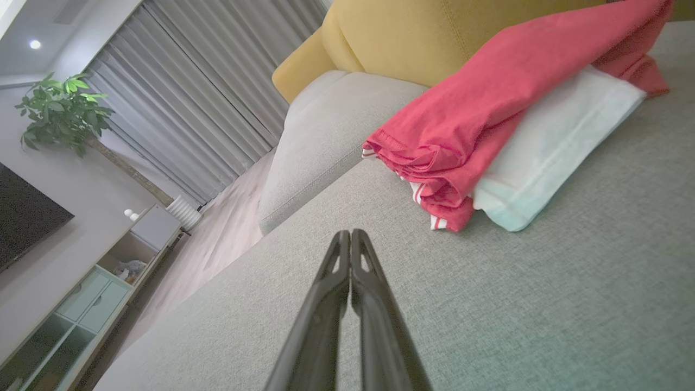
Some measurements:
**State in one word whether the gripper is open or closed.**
Closed

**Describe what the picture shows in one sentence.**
A gripper points across a grey sofa seat towards a folded red cloth lying on a pale one, with a yellow backrest, grey curtains, a green plant and a low cabinet in a tilted living room view.

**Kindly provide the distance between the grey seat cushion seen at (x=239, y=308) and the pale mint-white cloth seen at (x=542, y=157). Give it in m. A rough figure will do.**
0.3

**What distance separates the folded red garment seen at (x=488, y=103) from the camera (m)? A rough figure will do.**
0.2

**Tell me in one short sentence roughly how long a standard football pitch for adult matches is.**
A standard adult football pitch is roughly 105 metres long.

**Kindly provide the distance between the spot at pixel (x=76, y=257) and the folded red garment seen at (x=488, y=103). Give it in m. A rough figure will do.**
3.1

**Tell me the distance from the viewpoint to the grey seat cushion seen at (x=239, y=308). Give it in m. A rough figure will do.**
0.3

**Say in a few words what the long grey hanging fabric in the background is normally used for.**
Covering windows and blocking light

